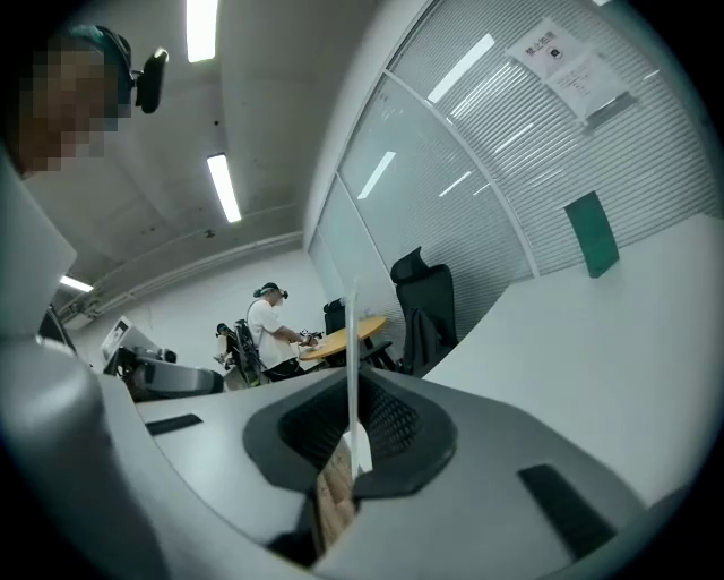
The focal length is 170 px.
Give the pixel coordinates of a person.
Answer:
[273, 324]

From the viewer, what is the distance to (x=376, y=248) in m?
1.679

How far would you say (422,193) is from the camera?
1032mm

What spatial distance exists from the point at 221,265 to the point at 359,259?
3.227 m

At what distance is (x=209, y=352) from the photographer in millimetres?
2651

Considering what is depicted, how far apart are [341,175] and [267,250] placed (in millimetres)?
2747

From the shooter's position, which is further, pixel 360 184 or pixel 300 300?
pixel 300 300

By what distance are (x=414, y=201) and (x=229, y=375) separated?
3895 millimetres

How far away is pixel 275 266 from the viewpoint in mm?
3623

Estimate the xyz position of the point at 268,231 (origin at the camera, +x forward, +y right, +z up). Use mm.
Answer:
(3660, -2152, 1279)

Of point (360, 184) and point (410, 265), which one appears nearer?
point (410, 265)

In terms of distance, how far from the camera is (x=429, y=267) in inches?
36.48

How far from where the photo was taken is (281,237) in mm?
3302

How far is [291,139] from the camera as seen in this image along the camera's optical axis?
85.83 inches

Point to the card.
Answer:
(353, 341)

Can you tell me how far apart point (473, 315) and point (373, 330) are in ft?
2.650

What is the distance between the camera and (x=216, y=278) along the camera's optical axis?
3.039 meters

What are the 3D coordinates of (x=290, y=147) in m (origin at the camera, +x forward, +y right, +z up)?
(2.320, -1.183, 2.348)

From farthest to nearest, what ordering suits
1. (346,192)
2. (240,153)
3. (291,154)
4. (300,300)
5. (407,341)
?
(300,300) > (291,154) > (240,153) > (346,192) > (407,341)
